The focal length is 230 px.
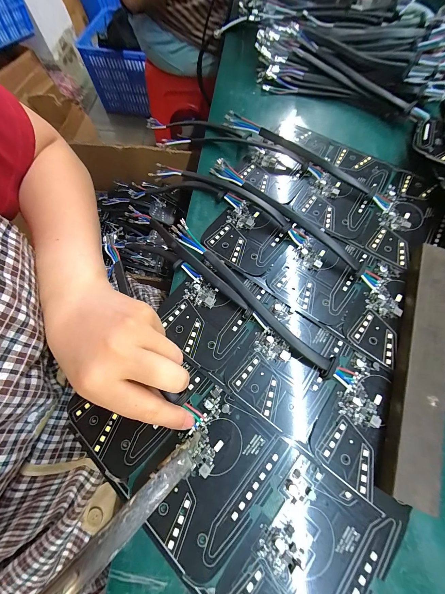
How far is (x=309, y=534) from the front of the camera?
156 millimetres

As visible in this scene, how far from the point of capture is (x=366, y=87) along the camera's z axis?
314 millimetres

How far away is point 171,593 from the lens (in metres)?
0.145

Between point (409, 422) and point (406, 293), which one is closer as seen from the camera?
point (409, 422)

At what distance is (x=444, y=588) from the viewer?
146mm

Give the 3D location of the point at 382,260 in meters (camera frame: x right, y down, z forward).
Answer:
(0.160, -0.037, 0.233)

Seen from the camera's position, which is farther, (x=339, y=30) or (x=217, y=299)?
(x=339, y=30)

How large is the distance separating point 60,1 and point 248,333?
1.984 m

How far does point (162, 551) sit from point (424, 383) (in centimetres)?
21.8

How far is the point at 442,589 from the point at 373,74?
509 millimetres

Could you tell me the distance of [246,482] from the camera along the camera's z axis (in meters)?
0.166

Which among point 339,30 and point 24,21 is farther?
point 24,21

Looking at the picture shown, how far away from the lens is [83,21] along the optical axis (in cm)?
136.2

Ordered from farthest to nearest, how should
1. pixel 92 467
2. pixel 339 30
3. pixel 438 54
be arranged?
pixel 339 30 → pixel 438 54 → pixel 92 467

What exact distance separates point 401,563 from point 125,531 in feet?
0.579

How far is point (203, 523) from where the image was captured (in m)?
0.157

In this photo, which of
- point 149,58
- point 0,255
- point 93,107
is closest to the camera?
point 0,255

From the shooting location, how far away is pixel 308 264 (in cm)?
23.2

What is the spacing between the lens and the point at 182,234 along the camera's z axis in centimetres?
24.2

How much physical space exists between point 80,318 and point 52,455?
130 millimetres

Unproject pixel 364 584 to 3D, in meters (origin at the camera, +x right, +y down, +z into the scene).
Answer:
(0.089, 0.179, 0.146)

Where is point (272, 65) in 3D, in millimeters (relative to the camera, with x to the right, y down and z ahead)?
(71, -330, 333)

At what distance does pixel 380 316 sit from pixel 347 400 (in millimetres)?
83
